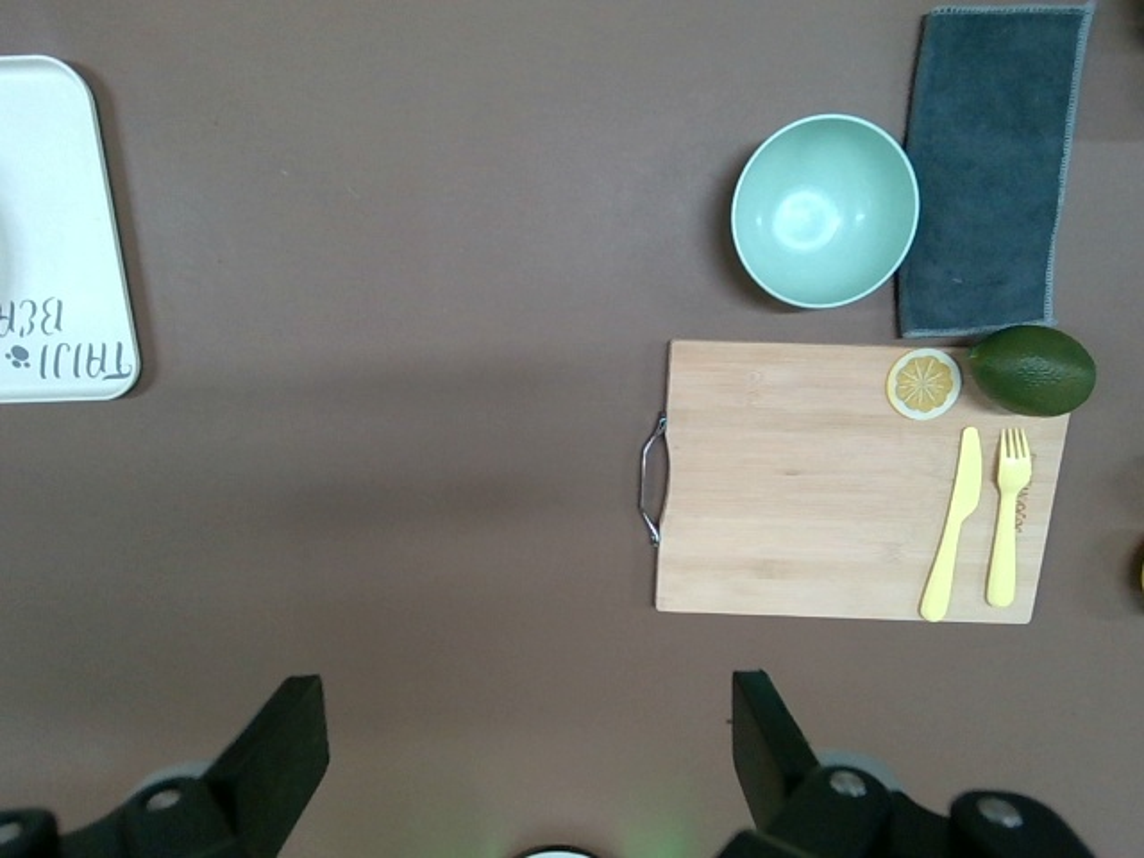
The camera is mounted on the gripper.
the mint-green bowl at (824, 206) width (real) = 5 in
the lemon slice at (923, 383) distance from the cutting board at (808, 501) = 5 in
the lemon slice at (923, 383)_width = 2 in
